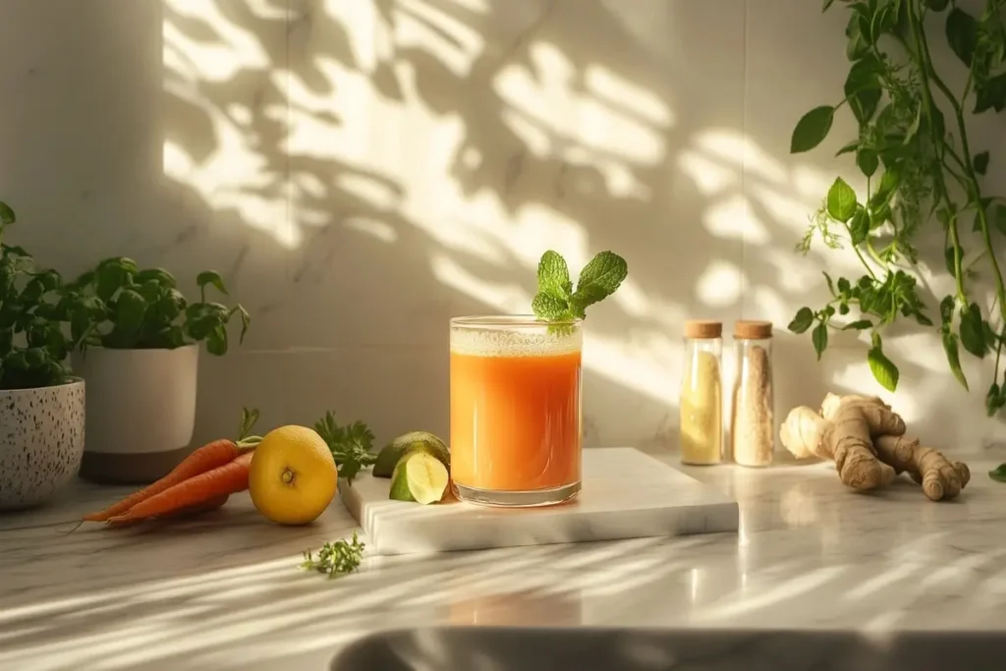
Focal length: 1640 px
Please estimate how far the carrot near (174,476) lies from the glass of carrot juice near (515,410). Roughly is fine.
They're about 21 centimetres apart.

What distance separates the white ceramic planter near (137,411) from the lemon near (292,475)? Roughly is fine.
Best guess: 16 centimetres.

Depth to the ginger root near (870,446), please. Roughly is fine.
Roughly 109 centimetres.

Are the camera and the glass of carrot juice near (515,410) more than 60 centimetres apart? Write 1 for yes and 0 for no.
1

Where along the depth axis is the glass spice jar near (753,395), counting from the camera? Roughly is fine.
115 centimetres, roughly.

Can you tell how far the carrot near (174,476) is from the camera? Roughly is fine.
98 centimetres.

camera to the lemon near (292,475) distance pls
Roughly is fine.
95 centimetres.

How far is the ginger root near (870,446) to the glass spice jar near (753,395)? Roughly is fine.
approx 9 centimetres

